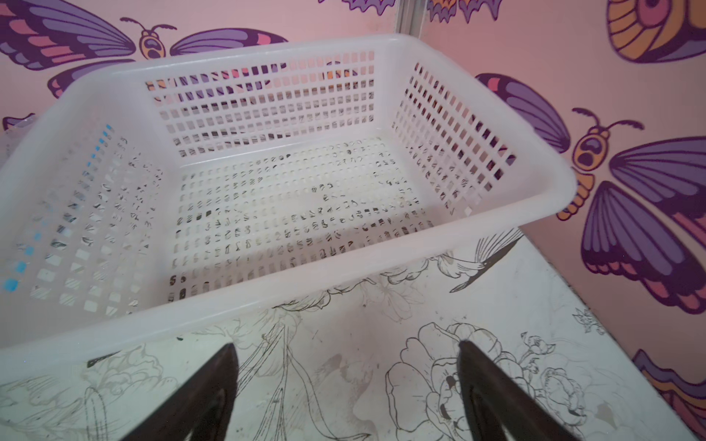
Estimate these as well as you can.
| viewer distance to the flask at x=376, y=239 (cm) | Not in the image. |
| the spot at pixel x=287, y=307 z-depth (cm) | 21.5 |
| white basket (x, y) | x=300, y=282 |
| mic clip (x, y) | Not in view. |
